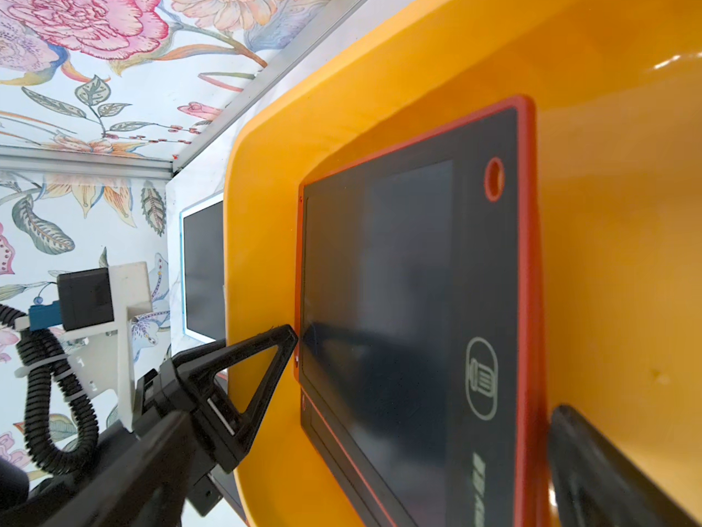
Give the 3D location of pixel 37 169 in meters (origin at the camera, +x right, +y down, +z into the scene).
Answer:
(-0.525, -0.149, 0.625)

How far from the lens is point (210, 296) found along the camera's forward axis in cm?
51.1

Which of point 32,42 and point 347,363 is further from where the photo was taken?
point 32,42

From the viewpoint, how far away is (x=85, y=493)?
0.073 m

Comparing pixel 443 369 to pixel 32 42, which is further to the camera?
pixel 32 42

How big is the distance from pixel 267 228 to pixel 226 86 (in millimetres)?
252

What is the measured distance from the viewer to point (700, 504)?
0.407ft

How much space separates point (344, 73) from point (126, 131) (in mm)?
523

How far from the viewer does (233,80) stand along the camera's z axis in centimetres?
42.4

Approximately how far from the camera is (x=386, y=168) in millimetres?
165

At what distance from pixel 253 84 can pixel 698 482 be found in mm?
457

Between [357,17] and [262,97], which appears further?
[262,97]

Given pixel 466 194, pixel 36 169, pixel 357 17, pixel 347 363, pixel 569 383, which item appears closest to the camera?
pixel 466 194

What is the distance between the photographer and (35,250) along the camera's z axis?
64.0 cm

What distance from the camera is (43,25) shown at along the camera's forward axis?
31.6 cm

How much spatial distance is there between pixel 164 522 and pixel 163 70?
42.9 centimetres

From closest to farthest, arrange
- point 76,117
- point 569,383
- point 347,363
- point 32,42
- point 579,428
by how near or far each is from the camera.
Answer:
point 579,428 → point 569,383 → point 347,363 → point 32,42 → point 76,117

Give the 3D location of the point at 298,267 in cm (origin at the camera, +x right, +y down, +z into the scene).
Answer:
(-4.1, 0.1, 29.1)

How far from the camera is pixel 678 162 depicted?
11.7 centimetres

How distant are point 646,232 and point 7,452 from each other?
33.96 inches

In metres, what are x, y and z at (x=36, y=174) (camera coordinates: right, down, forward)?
(-0.535, -0.144, 0.638)

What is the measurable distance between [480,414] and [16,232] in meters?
0.784

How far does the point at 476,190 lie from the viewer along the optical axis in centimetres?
11.4
